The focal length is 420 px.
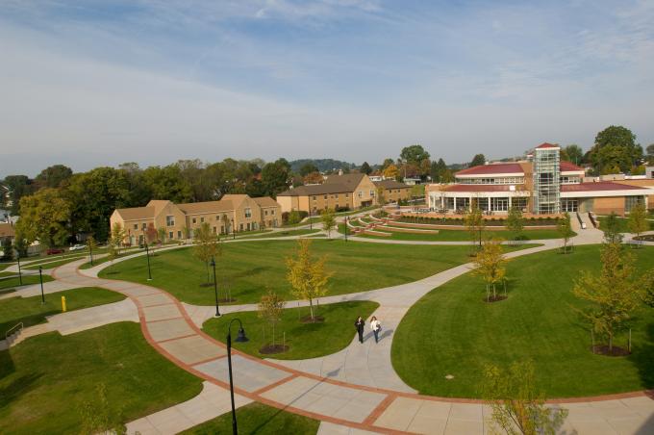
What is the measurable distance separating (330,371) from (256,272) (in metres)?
24.6

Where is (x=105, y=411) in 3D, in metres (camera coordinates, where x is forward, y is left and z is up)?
(11.69, 6.13, -5.36)

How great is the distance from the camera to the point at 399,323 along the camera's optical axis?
25.5 meters

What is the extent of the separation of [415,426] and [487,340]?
8919 millimetres

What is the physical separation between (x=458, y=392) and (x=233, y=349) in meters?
12.2

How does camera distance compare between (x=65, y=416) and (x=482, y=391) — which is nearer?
(x=482, y=391)

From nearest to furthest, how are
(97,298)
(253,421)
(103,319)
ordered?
(253,421) < (103,319) < (97,298)

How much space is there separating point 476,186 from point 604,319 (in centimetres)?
5287

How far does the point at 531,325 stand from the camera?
75.9 ft

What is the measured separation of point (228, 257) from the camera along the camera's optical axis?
5375 centimetres

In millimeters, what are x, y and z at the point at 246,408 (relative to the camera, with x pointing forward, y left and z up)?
(16781, 3187, -7575)

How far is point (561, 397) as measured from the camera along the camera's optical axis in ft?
51.9

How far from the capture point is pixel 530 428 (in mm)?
10250

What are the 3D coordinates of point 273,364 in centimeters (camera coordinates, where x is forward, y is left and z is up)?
(2109, 266, -732)

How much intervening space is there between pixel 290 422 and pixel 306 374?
13.5 ft

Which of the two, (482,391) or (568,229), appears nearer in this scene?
(482,391)

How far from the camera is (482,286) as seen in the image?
31734 millimetres

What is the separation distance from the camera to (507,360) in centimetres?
1942

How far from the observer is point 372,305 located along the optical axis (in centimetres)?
2958

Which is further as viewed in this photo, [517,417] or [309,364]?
[309,364]

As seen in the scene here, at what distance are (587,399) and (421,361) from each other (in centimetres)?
680

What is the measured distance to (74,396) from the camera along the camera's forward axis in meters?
19.1

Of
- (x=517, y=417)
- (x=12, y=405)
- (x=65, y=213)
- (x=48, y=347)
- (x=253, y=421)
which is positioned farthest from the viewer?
(x=65, y=213)
